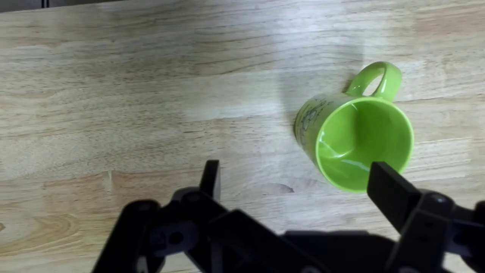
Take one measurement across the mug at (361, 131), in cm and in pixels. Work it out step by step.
Physical size ≈ 8.4 cm
Edge pixels: (312, 160), (400, 110)
Apparent size = √((400 − 312)² + (160 − 110)²) = 101 px
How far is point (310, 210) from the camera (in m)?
0.356
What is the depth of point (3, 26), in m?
0.304
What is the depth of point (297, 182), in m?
0.347
